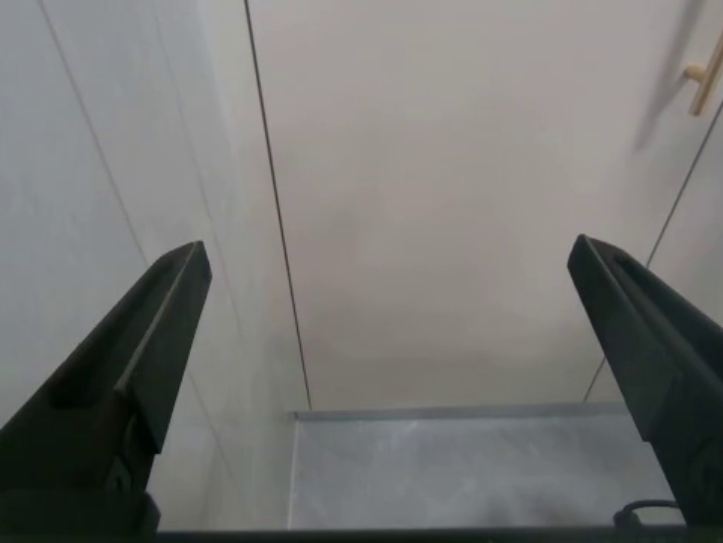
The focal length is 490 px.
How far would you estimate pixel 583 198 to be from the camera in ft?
1.69

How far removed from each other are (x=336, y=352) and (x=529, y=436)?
364mm

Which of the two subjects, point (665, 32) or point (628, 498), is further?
point (628, 498)

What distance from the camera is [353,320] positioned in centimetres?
61.1

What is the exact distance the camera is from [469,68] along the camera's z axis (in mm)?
418

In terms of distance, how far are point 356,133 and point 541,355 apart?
1.387ft

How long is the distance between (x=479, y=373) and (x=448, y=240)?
0.831 feet

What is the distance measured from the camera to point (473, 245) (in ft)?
1.79

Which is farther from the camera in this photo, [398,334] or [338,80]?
[398,334]

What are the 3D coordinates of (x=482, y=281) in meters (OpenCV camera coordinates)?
(0.143, 0.012, 0.581)

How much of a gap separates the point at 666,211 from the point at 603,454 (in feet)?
1.40

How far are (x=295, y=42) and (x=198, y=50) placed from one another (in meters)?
0.08

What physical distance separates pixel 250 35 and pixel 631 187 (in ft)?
1.30

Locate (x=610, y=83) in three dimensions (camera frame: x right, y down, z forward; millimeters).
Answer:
(220, -166, 436)

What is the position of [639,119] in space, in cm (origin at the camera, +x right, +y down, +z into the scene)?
(25.9, -14.1, 45.9)

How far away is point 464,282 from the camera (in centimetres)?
58.1

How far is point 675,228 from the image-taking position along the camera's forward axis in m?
0.54

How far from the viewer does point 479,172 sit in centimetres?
48.5

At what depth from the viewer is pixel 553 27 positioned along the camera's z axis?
0.40m

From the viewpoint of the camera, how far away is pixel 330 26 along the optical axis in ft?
1.28

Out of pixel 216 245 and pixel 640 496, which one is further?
pixel 640 496
